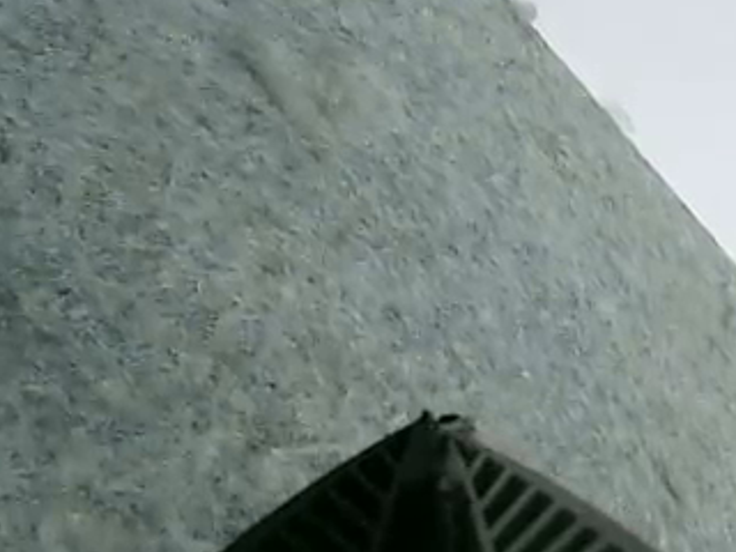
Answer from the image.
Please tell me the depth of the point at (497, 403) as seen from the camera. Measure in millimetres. Roughly 287 millimetres.
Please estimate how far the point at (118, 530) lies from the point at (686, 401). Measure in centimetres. Roughly 22.9 centimetres.
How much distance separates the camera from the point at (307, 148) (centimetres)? Roughly 28.6 centimetres.
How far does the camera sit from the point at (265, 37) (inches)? Roughly 11.7 inches.
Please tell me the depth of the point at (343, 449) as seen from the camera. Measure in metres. Roughly 0.240 metres.
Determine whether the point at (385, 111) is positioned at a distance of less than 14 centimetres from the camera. Nope.
